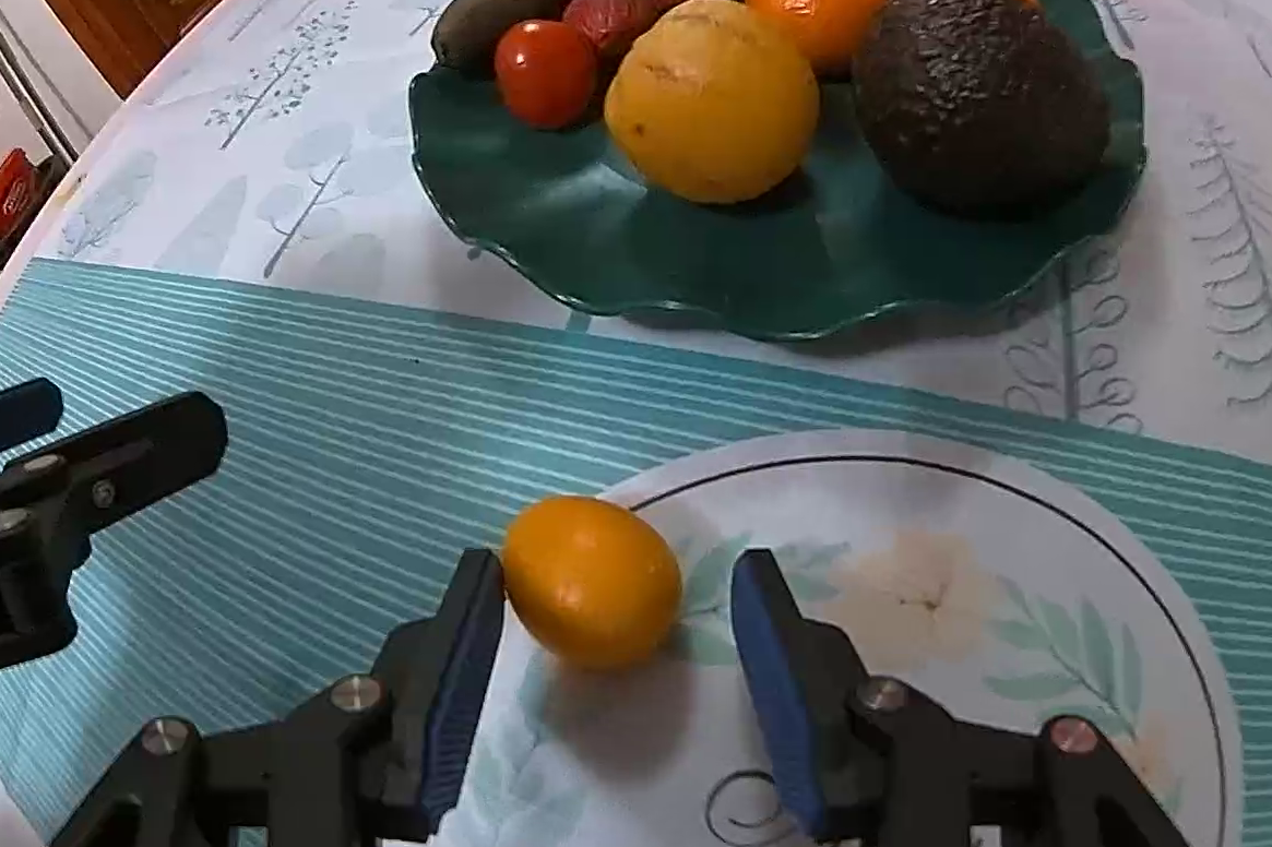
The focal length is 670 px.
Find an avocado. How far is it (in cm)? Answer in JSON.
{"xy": [979, 95], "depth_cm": 12.3}
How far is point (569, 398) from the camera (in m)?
0.16
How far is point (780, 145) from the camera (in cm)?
14.7
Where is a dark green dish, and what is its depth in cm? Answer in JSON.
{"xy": [723, 275], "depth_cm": 15.9}
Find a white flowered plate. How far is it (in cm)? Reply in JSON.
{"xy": [996, 603], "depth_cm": 11.8}
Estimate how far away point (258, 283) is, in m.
0.22
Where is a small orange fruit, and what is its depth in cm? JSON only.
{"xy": [592, 583], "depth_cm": 11.2}
